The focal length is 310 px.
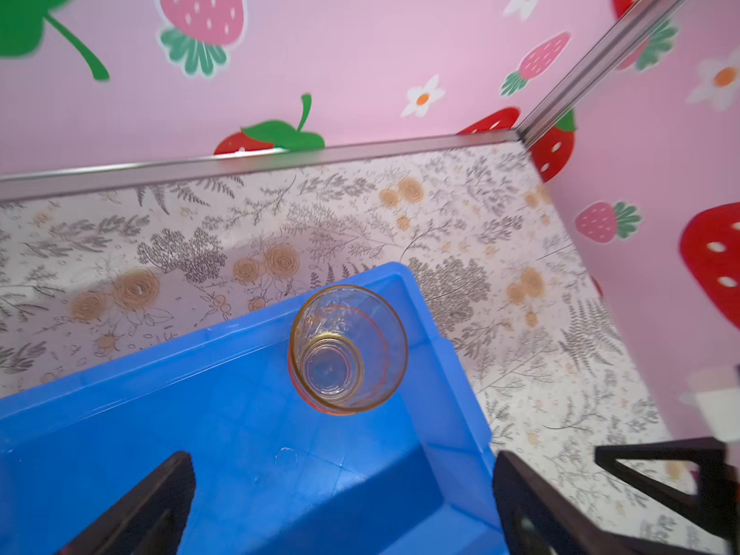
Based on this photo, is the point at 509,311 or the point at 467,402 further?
the point at 509,311

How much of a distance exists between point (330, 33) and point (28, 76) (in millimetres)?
261

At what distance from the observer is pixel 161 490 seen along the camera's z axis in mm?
71

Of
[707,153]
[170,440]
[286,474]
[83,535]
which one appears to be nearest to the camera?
[83,535]

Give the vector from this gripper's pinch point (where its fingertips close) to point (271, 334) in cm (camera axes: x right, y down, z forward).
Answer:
(-8.2, -0.6, 18.3)

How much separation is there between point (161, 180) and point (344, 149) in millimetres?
238

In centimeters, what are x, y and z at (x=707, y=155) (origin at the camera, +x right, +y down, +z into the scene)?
(43.1, -14.5, 44.4)

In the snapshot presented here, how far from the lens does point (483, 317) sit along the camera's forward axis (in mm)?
429

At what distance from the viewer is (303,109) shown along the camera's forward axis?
38.1cm

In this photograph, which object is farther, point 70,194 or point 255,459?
point 70,194

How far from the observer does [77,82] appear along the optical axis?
0.26 m

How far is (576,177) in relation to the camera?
0.58 meters

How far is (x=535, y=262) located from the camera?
496 millimetres

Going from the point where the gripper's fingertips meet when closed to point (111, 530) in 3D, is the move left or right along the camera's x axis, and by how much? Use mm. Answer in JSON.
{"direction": "left", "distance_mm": 45}

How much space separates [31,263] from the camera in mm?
268

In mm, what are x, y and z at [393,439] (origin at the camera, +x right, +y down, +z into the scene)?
(24, 162, 327)

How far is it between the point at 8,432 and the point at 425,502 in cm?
34.9

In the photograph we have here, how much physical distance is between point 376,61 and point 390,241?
0.19 meters

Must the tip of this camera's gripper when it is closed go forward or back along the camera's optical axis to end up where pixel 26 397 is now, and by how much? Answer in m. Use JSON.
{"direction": "forward", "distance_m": 0.076}

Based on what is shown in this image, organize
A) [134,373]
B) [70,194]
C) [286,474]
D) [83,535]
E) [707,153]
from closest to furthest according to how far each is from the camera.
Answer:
[83,535], [134,373], [286,474], [70,194], [707,153]

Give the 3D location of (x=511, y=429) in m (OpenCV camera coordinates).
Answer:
(0.172, 0.175, 0.388)

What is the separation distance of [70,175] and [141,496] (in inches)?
15.32

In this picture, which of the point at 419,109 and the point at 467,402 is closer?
the point at 467,402

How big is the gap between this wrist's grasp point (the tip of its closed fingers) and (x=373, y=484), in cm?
25.5

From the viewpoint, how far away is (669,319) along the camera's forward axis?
19.94 inches

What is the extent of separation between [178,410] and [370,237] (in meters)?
0.28

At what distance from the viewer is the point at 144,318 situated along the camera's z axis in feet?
0.94
